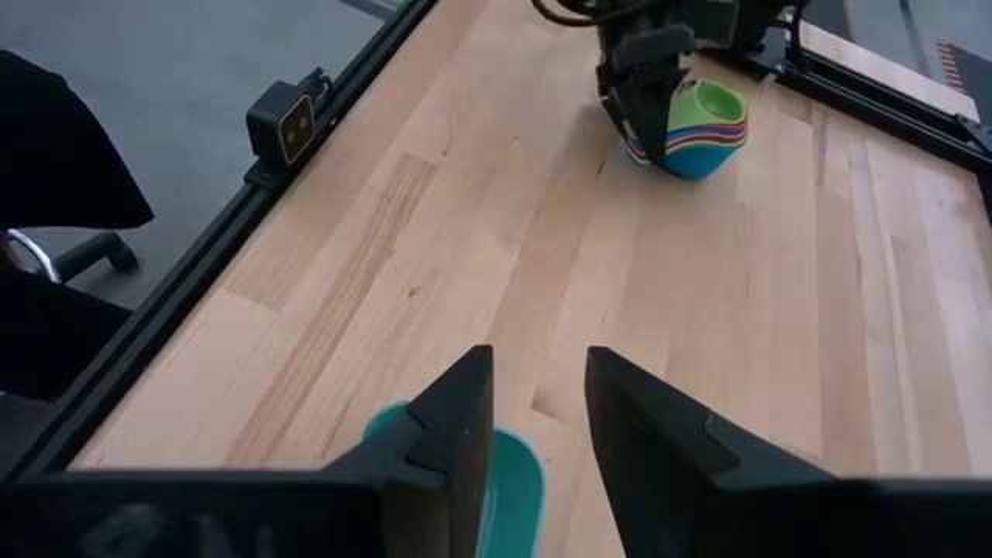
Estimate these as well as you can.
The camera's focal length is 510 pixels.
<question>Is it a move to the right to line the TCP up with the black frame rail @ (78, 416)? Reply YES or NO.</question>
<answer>NO</answer>
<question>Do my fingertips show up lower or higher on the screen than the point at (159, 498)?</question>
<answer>higher</answer>
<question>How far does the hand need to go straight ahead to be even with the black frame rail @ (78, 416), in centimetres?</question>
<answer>about 15.0 cm</answer>
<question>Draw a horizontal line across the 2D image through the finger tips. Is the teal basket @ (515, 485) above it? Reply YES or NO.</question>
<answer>NO</answer>
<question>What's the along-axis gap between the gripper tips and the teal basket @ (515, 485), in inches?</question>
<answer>about 5.3 in</answer>
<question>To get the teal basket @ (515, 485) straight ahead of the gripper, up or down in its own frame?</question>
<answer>down</answer>
